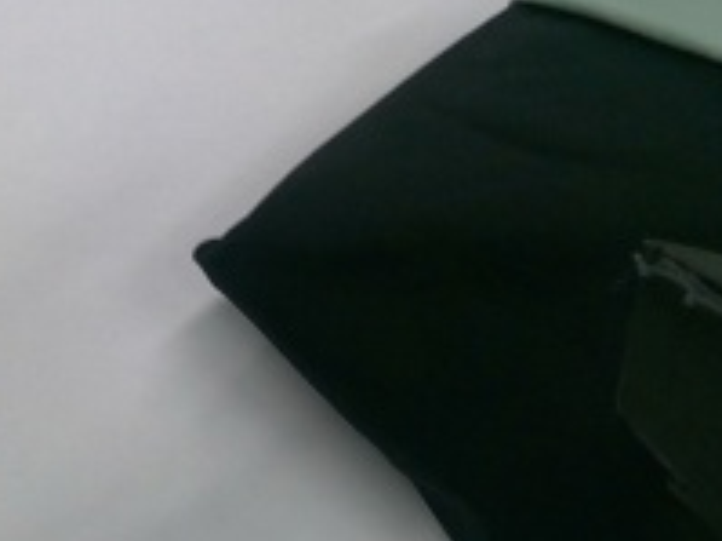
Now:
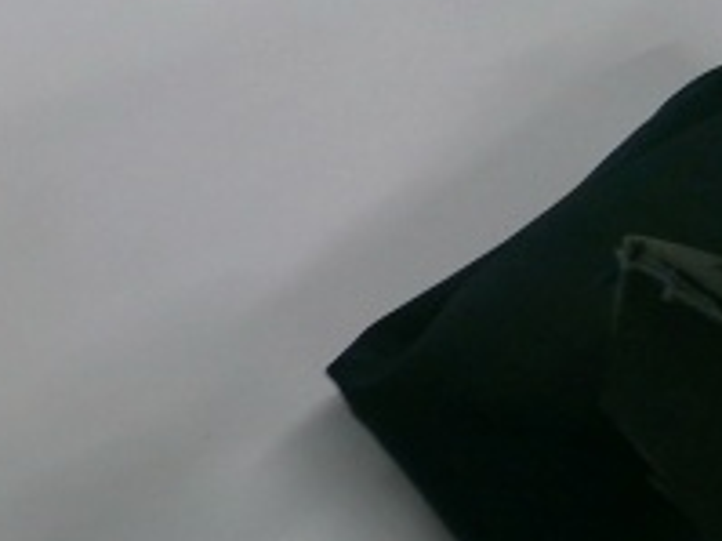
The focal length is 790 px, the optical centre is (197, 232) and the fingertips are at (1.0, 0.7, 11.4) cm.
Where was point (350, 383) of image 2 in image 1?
[209, 257]
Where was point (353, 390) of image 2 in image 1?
[211, 260]
